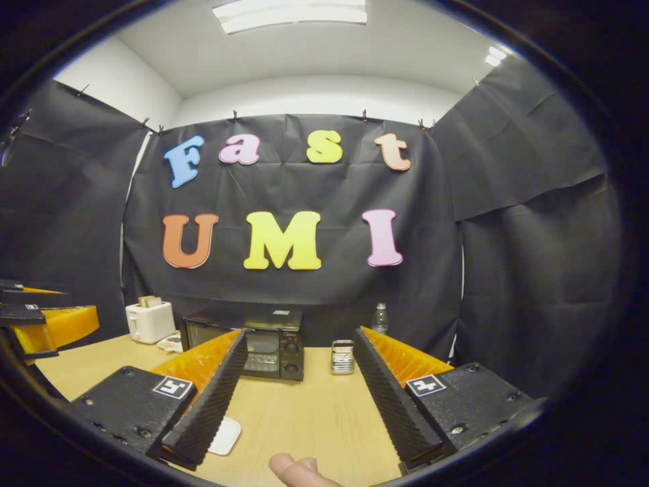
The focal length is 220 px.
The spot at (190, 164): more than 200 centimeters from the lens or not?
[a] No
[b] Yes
[a] No
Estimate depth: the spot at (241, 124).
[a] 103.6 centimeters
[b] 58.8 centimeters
[a] 103.6 centimeters
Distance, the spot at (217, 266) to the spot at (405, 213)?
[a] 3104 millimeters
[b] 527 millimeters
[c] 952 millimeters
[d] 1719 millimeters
[c] 952 millimeters
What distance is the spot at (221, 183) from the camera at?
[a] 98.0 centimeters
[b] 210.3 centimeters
[a] 98.0 centimeters
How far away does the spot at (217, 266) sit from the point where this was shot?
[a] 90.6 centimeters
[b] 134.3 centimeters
[a] 90.6 centimeters
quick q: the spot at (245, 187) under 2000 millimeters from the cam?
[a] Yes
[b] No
[a] Yes
